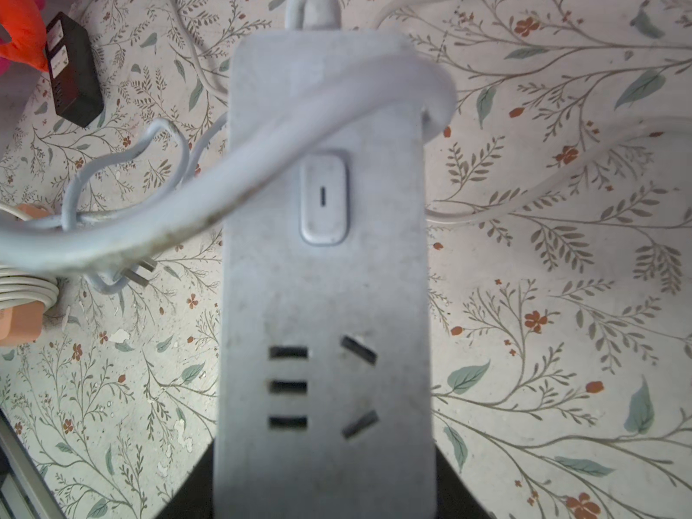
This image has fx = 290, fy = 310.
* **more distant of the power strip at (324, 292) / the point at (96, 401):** The point at (96, 401).
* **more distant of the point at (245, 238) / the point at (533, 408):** The point at (533, 408).
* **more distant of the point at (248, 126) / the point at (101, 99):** The point at (101, 99).
